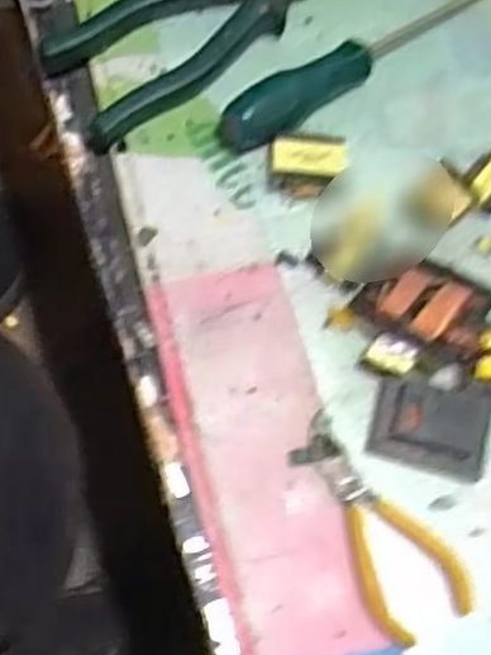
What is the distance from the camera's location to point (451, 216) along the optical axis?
1.642 ft

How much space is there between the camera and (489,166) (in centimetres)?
51.8

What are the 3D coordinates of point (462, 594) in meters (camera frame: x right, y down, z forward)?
(0.102, 0.128, 0.435)

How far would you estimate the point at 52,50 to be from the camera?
516 mm

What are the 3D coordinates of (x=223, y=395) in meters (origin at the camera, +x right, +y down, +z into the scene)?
(-0.012, 0.036, 0.461)

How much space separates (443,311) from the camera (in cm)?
47.2

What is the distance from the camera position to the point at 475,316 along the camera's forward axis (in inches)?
18.52

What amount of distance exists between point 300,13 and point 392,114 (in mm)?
81

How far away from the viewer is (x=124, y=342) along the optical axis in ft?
1.549

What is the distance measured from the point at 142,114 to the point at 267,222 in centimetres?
9.4

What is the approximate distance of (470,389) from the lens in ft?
1.551

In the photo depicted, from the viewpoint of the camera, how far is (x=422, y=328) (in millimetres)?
470

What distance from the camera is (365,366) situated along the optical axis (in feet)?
1.551

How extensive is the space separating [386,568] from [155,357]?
6.18 inches

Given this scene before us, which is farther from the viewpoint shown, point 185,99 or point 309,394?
point 185,99

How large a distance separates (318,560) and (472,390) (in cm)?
11.8

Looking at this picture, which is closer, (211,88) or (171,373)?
(171,373)

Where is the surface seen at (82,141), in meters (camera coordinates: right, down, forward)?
(-0.094, -0.105, 0.514)

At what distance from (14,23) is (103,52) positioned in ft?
0.939

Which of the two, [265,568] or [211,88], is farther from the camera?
[211,88]

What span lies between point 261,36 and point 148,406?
0.229m
